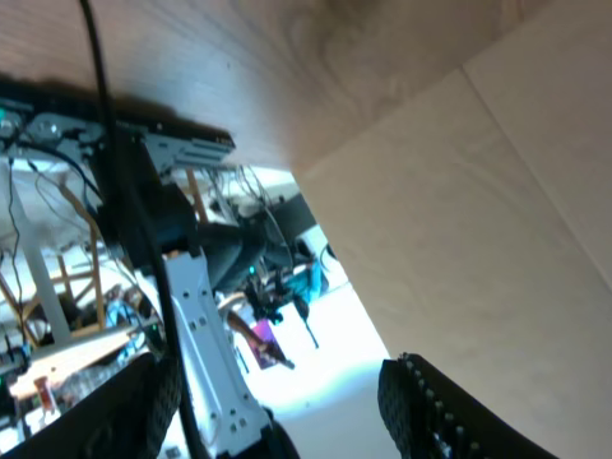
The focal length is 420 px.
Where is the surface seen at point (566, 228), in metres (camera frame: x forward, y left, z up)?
(0.738, -0.450, 0.001)

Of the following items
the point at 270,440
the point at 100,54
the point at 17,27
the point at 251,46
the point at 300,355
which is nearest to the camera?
the point at 17,27

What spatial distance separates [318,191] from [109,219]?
2.020 ft

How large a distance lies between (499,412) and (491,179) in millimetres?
438

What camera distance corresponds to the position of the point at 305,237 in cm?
366.5

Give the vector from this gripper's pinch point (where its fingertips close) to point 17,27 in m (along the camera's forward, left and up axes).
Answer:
(0.190, 0.202, 0.180)

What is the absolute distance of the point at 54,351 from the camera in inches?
56.53

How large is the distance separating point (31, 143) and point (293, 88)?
0.334 m

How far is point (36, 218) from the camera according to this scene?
2.145 meters

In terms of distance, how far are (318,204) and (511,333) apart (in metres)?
0.462

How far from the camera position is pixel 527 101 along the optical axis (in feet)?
2.494

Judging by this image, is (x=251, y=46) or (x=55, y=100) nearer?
(x=55, y=100)

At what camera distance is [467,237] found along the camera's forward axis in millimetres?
810

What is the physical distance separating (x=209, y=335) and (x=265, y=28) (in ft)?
1.033

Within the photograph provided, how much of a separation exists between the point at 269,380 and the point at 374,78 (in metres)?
3.335

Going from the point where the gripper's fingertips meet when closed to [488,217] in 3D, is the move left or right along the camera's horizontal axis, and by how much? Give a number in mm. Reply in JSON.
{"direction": "right", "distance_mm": 347}

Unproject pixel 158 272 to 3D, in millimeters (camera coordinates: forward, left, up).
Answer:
(367, 133, -38)

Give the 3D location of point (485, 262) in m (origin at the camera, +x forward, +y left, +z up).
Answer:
(0.797, -0.336, -0.061)

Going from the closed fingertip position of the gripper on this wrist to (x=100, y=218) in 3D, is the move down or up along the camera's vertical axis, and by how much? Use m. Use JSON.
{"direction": "up", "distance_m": 0.044}

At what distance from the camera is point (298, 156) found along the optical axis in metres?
0.844

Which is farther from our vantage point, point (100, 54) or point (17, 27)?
point (100, 54)

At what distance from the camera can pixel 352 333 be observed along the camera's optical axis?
3.400m

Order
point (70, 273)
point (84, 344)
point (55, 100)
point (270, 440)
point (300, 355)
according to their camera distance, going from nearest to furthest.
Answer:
point (55, 100), point (270, 440), point (84, 344), point (70, 273), point (300, 355)

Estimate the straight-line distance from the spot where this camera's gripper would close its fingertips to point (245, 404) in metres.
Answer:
0.331

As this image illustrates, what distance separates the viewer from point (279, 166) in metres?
0.837

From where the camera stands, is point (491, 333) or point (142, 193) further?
point (491, 333)

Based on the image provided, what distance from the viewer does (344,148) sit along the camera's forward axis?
0.914 m
